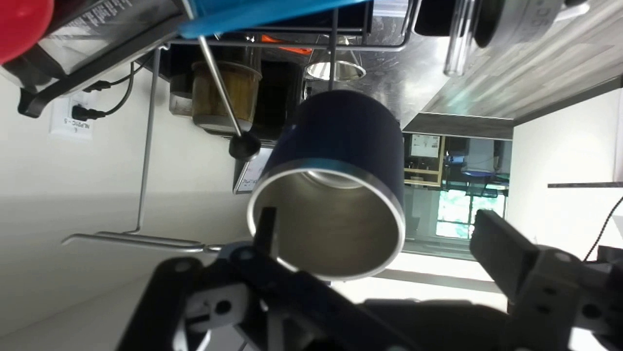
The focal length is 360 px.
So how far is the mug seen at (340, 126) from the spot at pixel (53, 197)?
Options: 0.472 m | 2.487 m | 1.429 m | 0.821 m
0.472 m

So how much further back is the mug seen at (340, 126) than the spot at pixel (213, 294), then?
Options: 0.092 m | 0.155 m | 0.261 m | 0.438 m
0.092 m

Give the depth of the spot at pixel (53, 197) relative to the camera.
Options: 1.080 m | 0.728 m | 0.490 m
0.490 m

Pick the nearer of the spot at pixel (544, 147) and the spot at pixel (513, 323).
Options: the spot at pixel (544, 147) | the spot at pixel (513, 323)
the spot at pixel (513, 323)

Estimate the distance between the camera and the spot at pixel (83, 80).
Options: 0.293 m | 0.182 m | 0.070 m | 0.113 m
0.293 m

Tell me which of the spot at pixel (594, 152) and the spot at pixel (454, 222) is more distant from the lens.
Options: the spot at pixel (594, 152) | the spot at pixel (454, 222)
the spot at pixel (454, 222)

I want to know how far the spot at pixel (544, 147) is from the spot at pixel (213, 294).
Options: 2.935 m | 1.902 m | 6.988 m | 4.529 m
4.529 m

